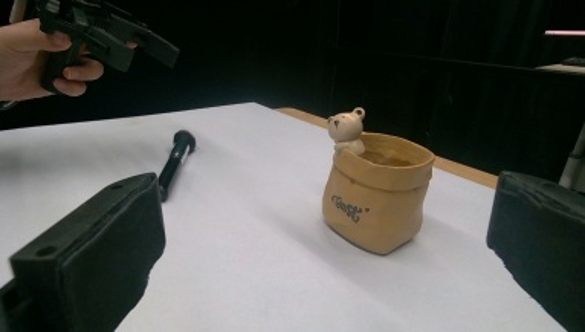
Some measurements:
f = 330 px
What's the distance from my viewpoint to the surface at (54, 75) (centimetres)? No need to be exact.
approx. 36 cm

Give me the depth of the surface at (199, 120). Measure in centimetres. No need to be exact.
approx. 59 cm

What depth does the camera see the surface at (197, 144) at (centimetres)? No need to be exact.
approx. 48 cm

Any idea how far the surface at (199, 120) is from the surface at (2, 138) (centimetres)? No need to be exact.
approx. 27 cm

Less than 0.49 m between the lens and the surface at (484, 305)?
yes

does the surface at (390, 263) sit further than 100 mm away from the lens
yes

